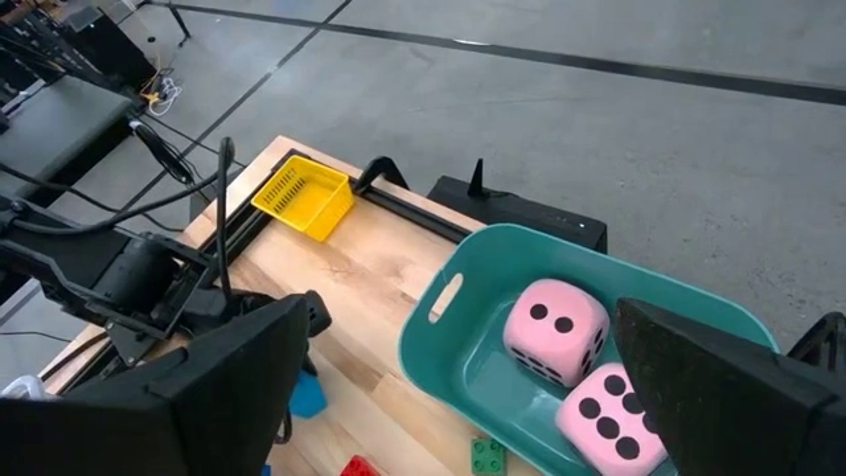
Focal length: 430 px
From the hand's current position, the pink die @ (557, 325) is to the right.
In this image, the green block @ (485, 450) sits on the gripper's right.
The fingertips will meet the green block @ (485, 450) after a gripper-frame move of 5.2 cm right, 29.4 cm down and 23.3 cm forward.
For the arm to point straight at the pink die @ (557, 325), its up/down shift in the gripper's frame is 16.4 cm down.
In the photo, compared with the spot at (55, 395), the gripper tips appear higher.
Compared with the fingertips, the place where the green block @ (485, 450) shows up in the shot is lower.
